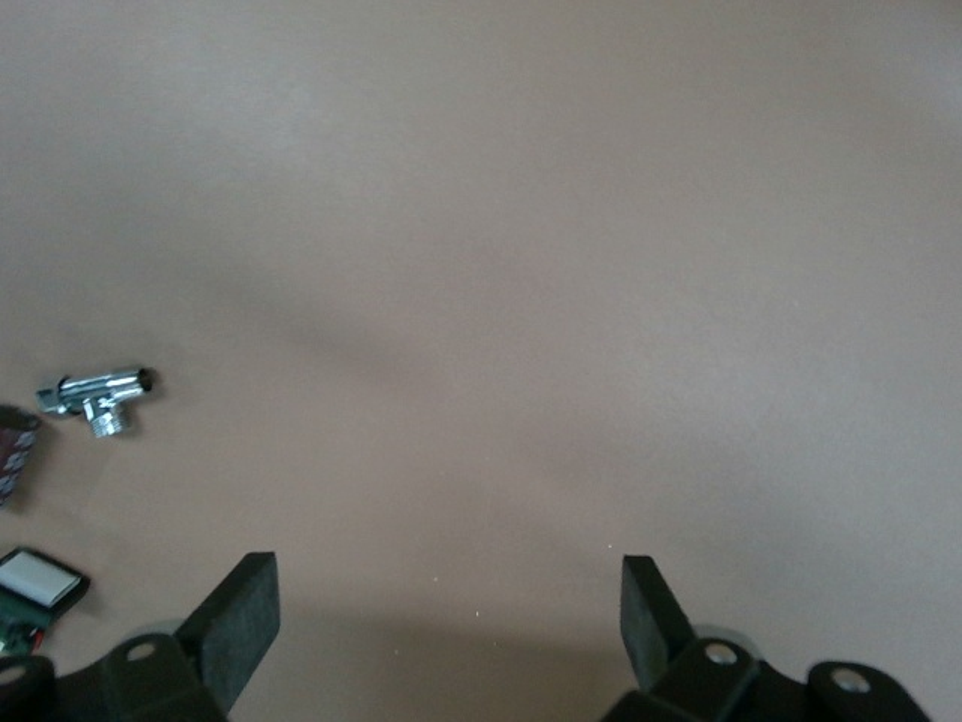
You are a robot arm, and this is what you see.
### Estimate how far the small chrome fitting located at 96,400 sits to the left or right of the gripper tips. In centimeters, please. A rough figure will do. Answer in a sentence.
For the fingers to line up with the small chrome fitting located at 96,400, the hand should shift 22 cm to the left.

### How deep is the small chrome fitting located at 96,400 relative to the fingertips, in the gripper's pointing direction, in centimeters? A rough figure will do. Answer in a sentence.
Along where the gripper points, the separation between its tips and the small chrome fitting located at 96,400 is 17 cm.

### Looking at the wrist feed, should the fingers be moved up or down to point at the small chrome fitting located at 96,400? Answer in a sentence.
To point straight at the small chrome fitting located at 96,400, the robot's hand shifts in its camera picture up.

